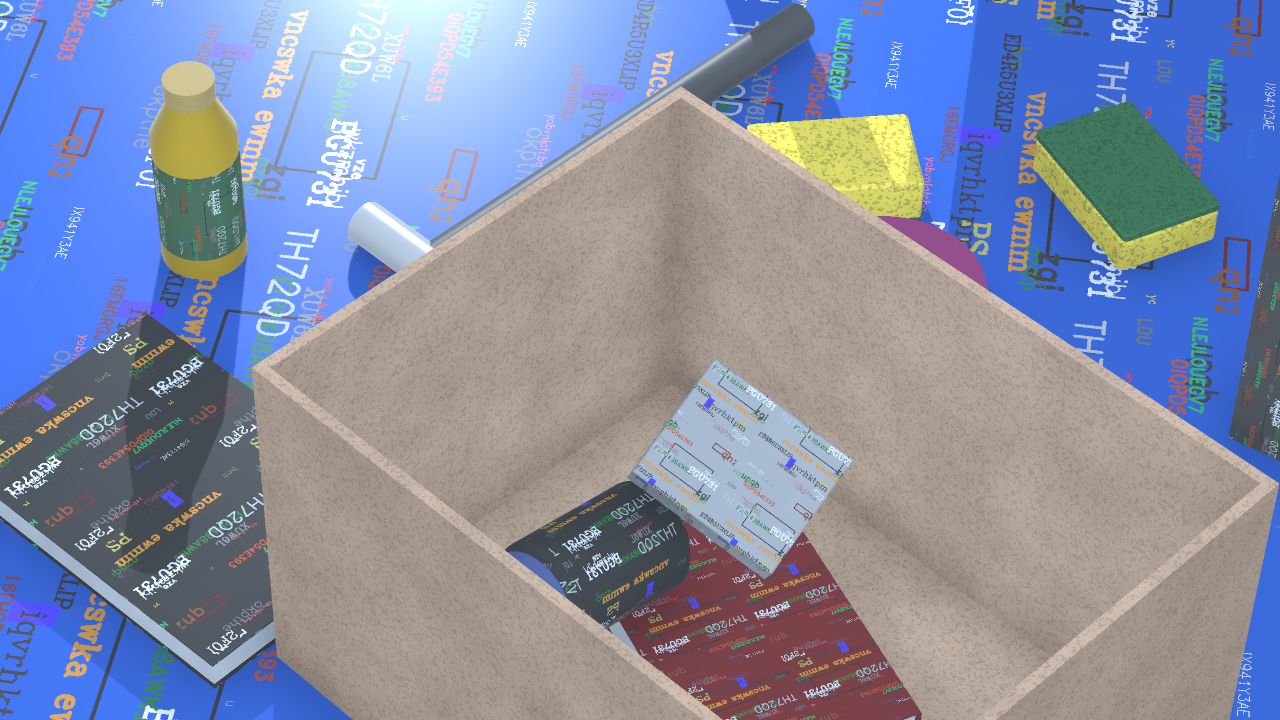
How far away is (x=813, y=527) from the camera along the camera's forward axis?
1978mm

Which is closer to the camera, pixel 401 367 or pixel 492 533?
pixel 401 367

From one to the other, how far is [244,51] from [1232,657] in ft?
2.605

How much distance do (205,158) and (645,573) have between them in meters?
0.388

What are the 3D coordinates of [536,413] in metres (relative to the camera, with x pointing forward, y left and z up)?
(1.962, 0.057, -0.029)

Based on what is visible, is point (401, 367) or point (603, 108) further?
point (603, 108)

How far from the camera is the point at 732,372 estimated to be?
186.5cm

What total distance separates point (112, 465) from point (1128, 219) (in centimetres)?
61.2

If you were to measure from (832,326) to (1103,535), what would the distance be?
18.9 centimetres

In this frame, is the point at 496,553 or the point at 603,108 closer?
the point at 496,553

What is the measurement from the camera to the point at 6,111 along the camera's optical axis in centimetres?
221.4

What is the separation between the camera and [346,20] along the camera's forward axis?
228.0 centimetres

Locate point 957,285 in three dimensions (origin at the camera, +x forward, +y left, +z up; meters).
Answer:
(1.807, -0.160, 0.038)

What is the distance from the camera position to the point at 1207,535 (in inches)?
66.43

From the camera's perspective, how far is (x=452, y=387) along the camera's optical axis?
6.187 feet

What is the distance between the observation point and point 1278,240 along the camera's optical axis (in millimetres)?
1919

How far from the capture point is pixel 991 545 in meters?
1.903
